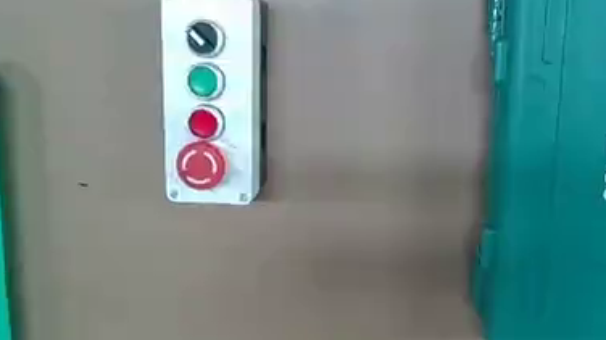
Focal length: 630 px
Suppose the oblong white-grey metal button box at (178, 91) gets bumped rightward in the photo. Does that move it toward the centre?
1) no
2) yes
Answer:
2
Left or right: which direction should I push the round red emergency stop button at (203, 165) to close its gap with the photo's centre line?
1) right
2) left
Answer:
1
